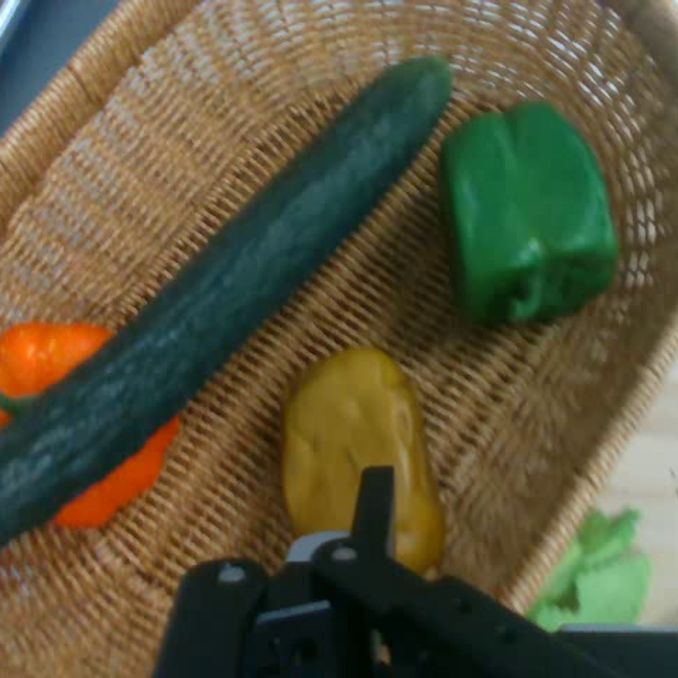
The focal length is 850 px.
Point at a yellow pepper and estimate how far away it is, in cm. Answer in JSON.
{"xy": [360, 454], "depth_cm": 30.5}
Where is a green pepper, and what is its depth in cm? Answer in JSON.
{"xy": [528, 212], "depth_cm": 31.8}
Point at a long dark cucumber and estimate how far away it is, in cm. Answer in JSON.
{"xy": [228, 297], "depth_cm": 31.1}
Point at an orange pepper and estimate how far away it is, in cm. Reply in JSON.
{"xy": [44, 353], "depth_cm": 31.8}
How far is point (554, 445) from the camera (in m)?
0.34
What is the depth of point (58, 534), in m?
0.35
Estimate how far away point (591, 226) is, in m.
0.32
